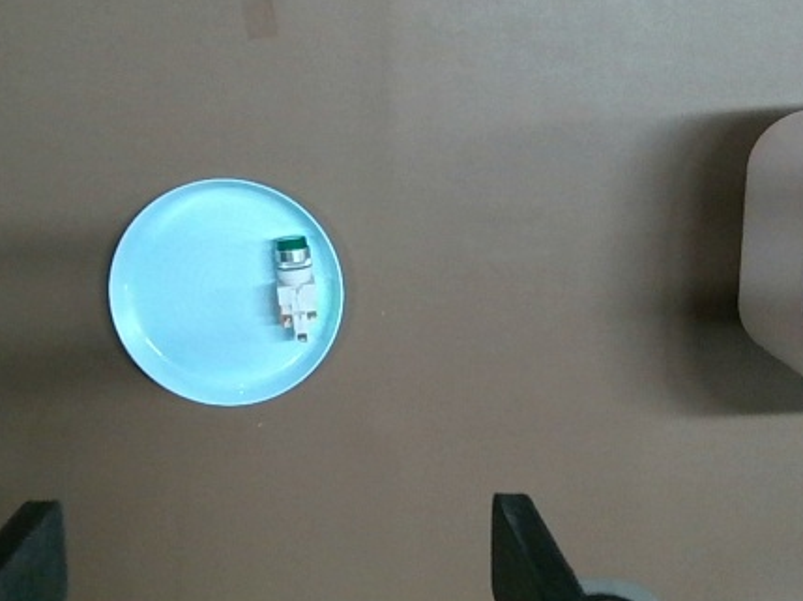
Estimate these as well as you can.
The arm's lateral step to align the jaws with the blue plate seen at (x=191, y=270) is 10 centimeters left.
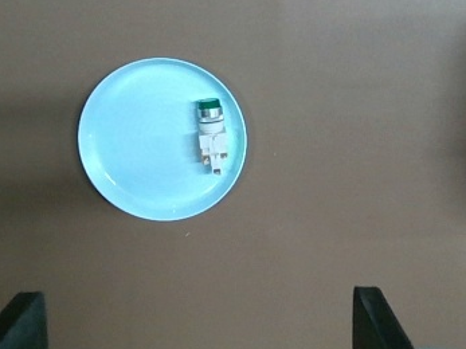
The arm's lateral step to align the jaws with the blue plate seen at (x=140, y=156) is 10 centimeters left.
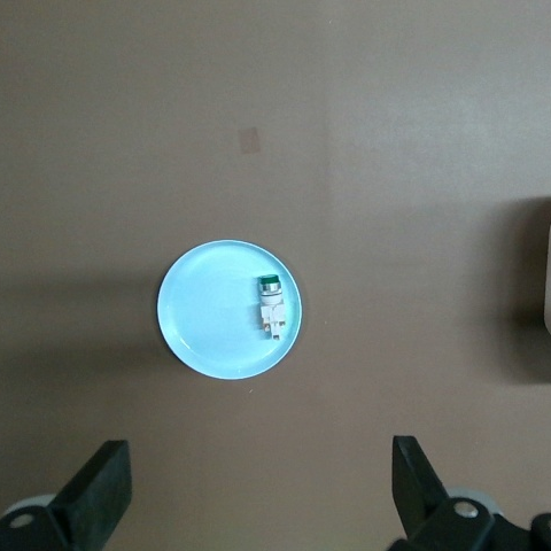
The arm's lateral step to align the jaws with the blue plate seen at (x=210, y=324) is 10 centimeters left.
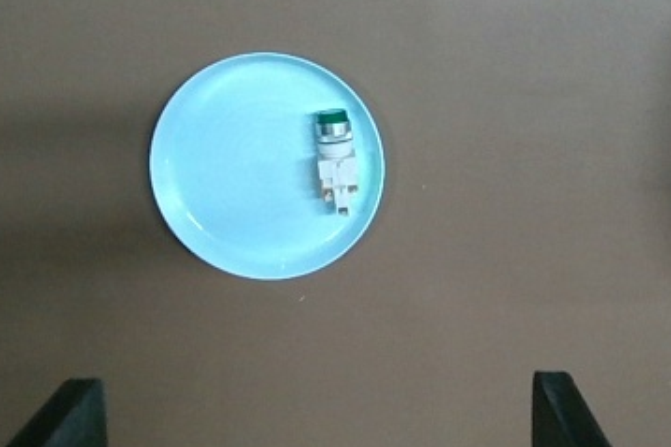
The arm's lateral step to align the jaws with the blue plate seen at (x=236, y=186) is 10 centimeters left.
